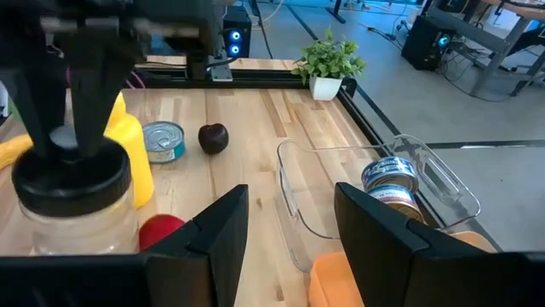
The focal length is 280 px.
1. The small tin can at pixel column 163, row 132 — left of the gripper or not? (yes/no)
Yes
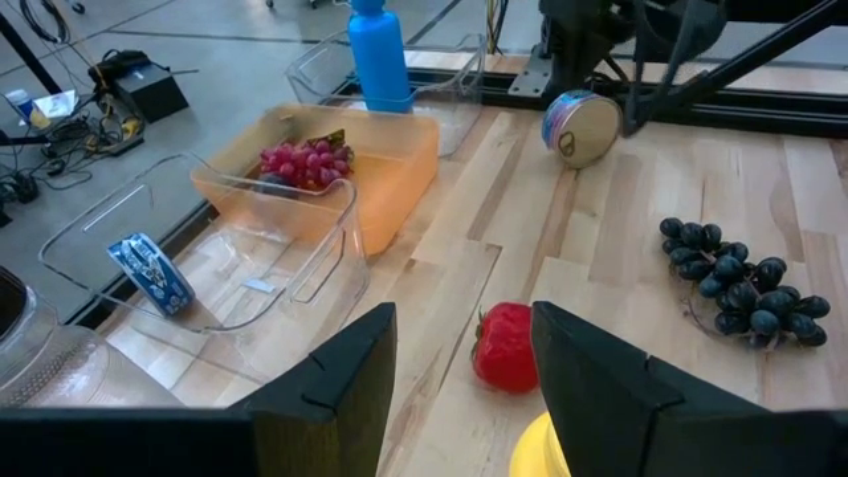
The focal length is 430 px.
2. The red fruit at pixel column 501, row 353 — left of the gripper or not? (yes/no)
No
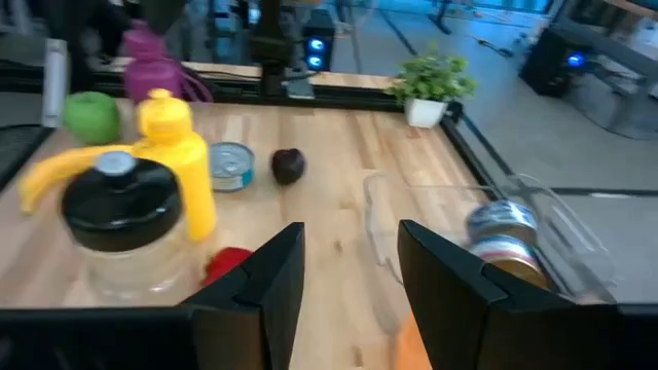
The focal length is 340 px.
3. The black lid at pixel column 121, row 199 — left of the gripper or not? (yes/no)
Yes
